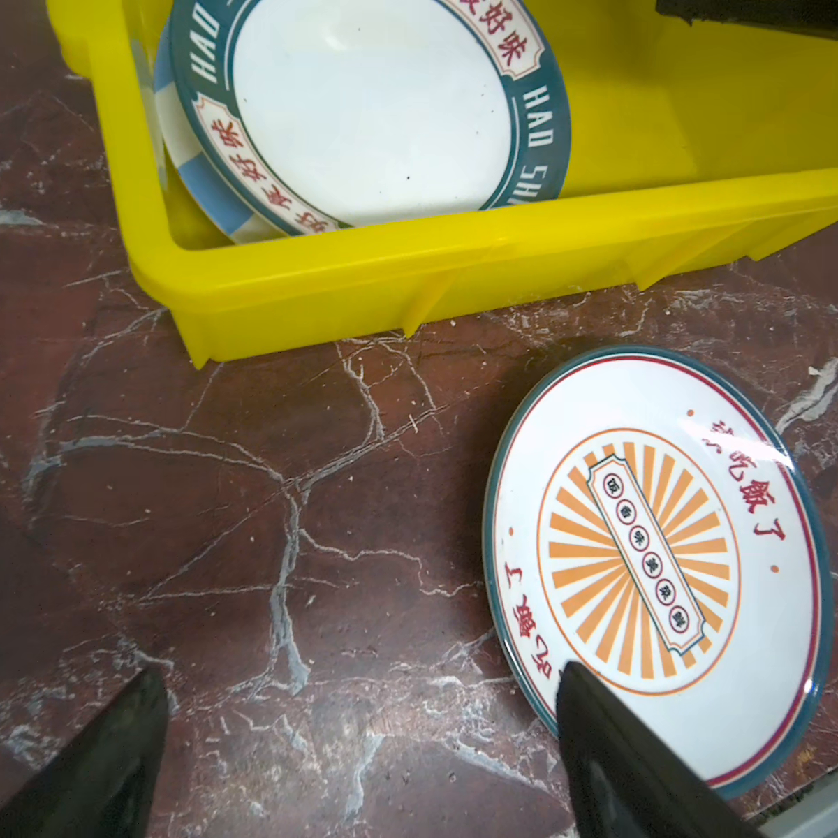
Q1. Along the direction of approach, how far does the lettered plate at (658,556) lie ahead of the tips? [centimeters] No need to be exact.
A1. 13 centimeters

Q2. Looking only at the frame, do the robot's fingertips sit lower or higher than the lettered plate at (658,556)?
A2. Lower

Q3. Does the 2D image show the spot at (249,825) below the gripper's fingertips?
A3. Yes

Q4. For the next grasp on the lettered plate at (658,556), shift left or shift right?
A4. Right

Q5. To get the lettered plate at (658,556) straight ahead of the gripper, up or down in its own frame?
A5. Down

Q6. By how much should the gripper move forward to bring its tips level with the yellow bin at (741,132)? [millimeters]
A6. 271 millimeters

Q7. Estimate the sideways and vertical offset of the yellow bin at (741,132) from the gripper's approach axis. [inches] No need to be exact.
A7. Right 9 inches, then up 4 inches

